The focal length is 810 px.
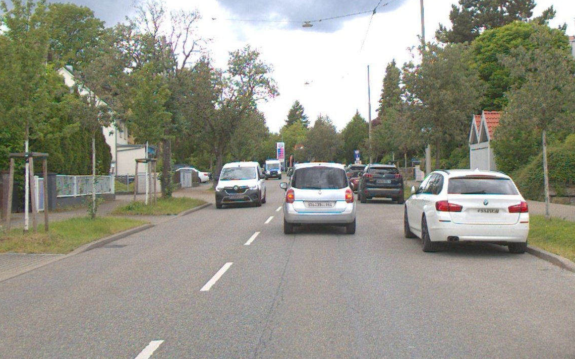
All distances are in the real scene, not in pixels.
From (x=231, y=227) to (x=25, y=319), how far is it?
42.2 ft

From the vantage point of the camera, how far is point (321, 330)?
768cm

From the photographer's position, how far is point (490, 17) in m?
60.5

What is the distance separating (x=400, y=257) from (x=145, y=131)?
17.7 m

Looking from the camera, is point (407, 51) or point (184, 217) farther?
point (407, 51)

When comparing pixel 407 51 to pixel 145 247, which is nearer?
pixel 145 247

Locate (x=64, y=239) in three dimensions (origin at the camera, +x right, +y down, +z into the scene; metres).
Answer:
(-4.68, 1.20, 17.47)

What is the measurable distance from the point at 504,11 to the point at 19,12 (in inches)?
2169

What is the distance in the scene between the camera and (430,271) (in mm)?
12073

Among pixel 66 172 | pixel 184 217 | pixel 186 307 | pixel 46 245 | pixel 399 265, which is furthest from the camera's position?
pixel 66 172

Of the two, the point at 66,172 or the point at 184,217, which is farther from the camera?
the point at 66,172

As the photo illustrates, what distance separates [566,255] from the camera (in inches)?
538

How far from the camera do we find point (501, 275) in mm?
11630

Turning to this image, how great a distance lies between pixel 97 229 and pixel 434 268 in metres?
9.45

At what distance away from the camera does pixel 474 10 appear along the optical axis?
63.6 metres

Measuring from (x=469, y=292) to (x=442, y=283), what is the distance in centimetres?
80

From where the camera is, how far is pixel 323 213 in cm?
1764

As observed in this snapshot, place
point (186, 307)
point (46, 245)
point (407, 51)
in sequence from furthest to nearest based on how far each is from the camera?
point (407, 51) > point (46, 245) > point (186, 307)

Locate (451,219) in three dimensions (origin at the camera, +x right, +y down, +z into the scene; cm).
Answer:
(283, 66, 1397)

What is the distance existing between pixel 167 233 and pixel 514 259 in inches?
398

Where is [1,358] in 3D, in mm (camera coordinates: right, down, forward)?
(-2452, 1465, 7176)

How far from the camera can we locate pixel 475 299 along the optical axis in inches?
375

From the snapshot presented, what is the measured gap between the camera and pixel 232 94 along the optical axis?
49.4m
